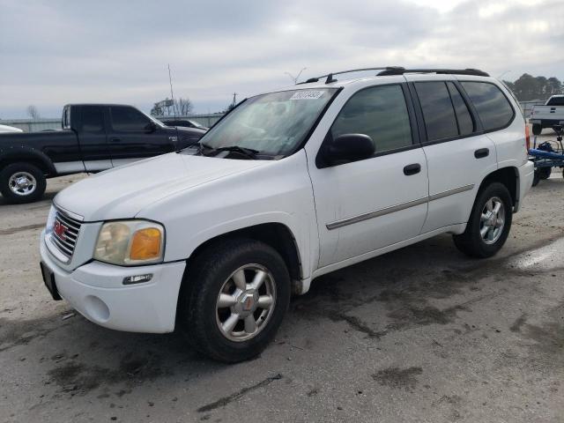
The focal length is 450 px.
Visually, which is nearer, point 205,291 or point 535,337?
point 205,291

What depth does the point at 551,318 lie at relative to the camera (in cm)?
337

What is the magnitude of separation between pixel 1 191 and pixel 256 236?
24.3ft

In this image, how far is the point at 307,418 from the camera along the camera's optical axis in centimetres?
238

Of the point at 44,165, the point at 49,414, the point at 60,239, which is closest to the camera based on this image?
the point at 49,414

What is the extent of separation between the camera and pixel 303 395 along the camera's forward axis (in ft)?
8.40

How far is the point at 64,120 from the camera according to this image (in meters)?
9.29

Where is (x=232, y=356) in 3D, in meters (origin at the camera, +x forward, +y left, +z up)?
(2.84, 0.31, -0.91)

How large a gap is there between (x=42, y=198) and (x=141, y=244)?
25.6ft

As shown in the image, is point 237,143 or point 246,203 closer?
point 246,203

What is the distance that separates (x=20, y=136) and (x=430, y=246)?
7535 mm

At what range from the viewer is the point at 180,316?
2721mm

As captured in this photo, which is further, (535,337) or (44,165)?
(44,165)

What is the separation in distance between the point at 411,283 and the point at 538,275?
3.99 ft

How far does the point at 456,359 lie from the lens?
2.87 metres

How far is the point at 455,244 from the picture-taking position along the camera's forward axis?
15.6 feet

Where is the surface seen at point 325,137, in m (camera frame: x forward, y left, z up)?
(3.21, -0.31, 0.53)

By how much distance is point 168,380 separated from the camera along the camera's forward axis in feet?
9.03

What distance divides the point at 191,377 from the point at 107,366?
0.59m

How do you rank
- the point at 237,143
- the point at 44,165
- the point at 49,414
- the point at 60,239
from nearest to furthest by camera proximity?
1. the point at 49,414
2. the point at 60,239
3. the point at 237,143
4. the point at 44,165

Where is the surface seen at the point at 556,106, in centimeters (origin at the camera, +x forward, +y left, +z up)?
(1877, -1138, 436)

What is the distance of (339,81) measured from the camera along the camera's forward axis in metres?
3.71

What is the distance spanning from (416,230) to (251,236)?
1586 millimetres
